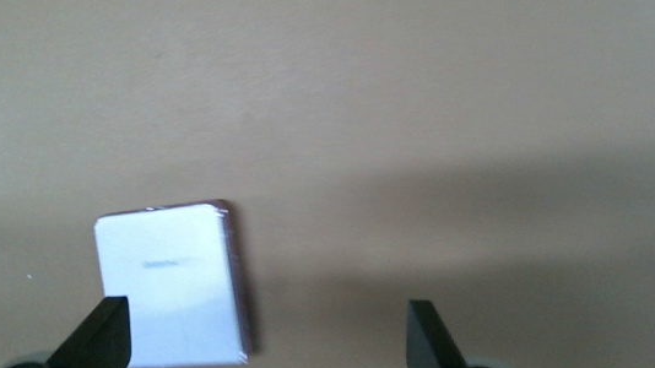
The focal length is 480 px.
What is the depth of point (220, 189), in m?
0.261
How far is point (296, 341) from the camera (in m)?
0.257
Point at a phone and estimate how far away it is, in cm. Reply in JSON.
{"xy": [172, 285], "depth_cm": 24.7}
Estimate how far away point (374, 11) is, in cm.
24.5
